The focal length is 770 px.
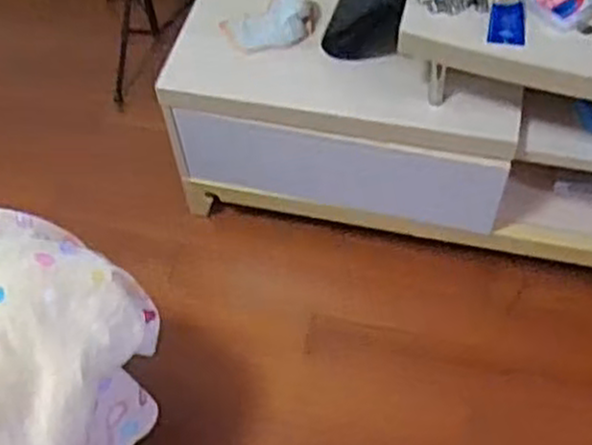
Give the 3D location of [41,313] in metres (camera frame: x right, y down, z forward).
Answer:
(-0.290, 0.104, 0.880)

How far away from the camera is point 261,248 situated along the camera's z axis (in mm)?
1554

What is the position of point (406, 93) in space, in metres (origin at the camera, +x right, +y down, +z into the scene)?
(0.180, -0.210, 1.262)

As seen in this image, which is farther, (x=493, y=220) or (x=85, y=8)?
(x=85, y=8)

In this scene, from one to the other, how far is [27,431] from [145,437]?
0.38 metres

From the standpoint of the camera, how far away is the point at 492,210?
143.0 cm

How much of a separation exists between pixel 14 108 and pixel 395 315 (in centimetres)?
177.4

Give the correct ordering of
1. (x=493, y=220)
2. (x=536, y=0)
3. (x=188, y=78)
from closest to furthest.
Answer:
(x=536, y=0) < (x=188, y=78) < (x=493, y=220)

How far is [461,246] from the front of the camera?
1.45 meters

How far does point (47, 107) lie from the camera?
2688 mm

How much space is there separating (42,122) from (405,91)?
180.0cm

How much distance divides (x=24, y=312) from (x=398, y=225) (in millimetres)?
794

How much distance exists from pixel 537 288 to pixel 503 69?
469 millimetres

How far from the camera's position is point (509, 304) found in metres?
1.44

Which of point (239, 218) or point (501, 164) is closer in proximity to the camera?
point (501, 164)

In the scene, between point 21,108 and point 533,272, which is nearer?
point 533,272

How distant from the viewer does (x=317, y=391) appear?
53.82 inches

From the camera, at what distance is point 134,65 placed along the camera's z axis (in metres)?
1.78

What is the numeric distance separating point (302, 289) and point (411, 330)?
22.4 centimetres

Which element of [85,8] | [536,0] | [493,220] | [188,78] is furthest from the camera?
[85,8]

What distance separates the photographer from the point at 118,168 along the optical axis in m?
1.75

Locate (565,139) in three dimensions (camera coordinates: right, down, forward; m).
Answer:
(0.430, -0.132, 1.233)

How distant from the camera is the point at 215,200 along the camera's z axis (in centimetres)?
155.1
